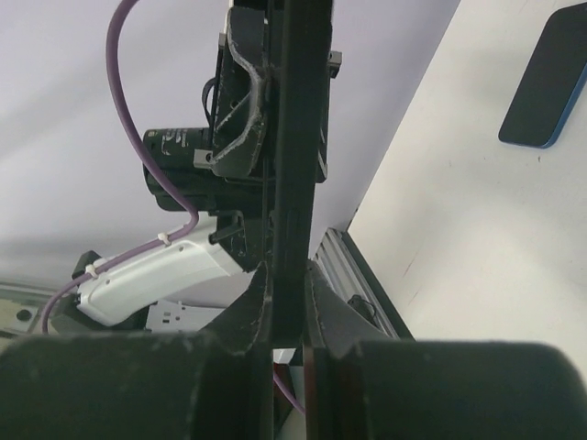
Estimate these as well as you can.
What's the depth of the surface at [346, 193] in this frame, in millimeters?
790 mm
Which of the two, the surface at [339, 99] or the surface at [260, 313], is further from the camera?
the surface at [339, 99]
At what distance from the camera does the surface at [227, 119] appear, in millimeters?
192 mm
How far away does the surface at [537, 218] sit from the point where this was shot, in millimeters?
364 mm
